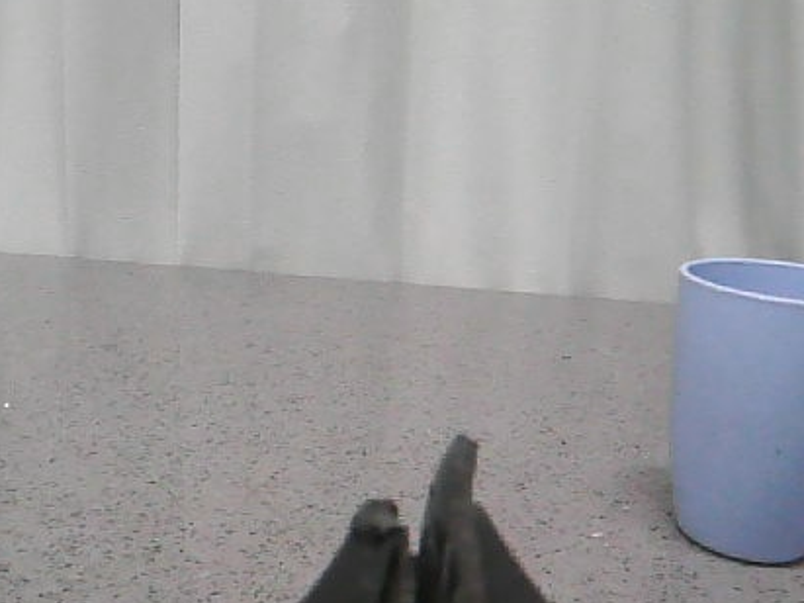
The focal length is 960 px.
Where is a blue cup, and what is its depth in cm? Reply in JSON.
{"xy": [785, 341], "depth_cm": 33.2}
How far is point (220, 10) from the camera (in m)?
0.726
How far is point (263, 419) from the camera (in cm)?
48.0
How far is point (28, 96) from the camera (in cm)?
75.1
